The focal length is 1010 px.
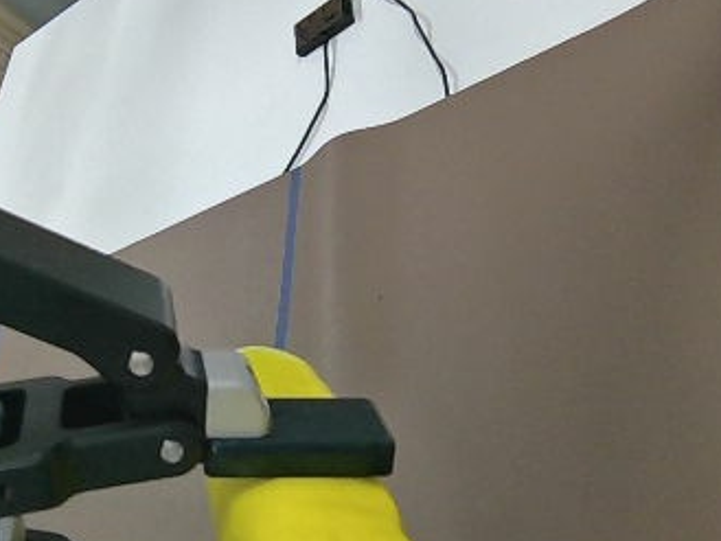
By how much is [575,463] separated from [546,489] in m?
0.020

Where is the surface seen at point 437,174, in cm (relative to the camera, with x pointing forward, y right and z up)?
(70.2, 5.2, 6.6)

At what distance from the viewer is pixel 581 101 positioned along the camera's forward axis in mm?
650

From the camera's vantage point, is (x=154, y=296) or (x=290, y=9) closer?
(x=154, y=296)

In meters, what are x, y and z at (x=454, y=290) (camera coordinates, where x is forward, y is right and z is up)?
(0.642, 0.058, -0.012)

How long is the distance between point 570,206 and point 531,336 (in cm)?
8.4

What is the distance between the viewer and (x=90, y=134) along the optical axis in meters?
1.320

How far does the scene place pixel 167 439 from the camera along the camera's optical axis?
7.85 inches

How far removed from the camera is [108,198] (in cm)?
120.7

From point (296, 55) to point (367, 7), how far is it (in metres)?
0.094

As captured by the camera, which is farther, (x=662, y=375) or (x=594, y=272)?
(x=594, y=272)

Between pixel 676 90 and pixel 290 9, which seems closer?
pixel 676 90

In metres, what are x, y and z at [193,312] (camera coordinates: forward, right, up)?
(0.802, -0.133, -0.033)

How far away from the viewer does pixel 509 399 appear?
578 millimetres

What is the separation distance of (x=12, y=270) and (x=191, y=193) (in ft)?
3.009

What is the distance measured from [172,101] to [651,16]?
0.708 meters

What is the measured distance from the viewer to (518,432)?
564 mm

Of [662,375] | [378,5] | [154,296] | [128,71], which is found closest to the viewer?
[154,296]

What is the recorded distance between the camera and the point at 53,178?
1.328m

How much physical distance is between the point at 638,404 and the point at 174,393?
0.376m

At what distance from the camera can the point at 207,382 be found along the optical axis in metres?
0.204

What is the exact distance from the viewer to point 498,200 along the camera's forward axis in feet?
2.147

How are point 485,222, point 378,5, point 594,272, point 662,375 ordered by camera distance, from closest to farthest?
point 662,375 → point 594,272 → point 485,222 → point 378,5
